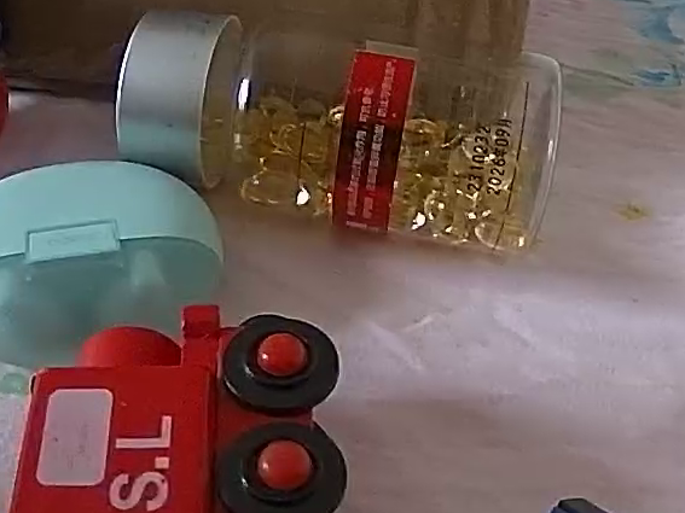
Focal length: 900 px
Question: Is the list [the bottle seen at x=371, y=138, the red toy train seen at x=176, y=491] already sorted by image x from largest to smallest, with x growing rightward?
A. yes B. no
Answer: A. yes

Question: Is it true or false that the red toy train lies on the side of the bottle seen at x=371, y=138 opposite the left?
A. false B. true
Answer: A. false

